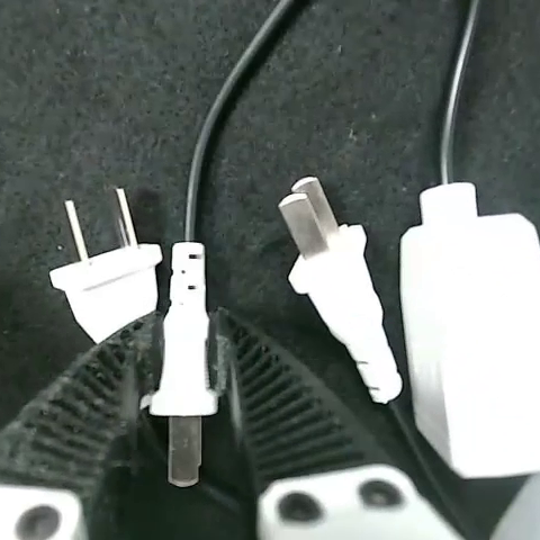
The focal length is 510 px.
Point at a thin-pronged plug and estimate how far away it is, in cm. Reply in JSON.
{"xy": [101, 280], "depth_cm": 11.8}
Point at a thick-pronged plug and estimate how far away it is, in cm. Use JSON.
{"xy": [345, 295], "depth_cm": 11.2}
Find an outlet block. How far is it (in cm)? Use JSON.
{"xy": [478, 339], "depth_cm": 9.9}
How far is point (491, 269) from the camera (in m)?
0.098
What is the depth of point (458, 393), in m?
0.102
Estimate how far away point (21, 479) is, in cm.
8.1
